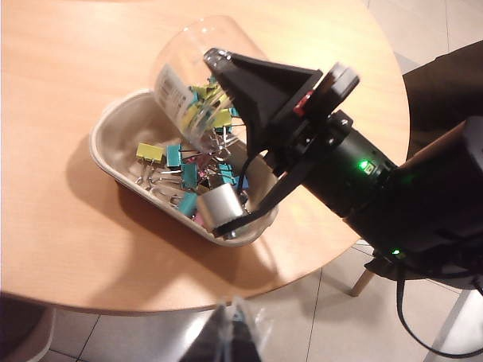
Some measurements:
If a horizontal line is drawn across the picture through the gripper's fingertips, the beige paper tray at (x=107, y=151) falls above it.
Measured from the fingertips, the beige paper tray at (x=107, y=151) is 29.7 cm away.
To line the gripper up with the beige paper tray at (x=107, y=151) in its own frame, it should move 14.2 cm to the left and 7.3 cm down.
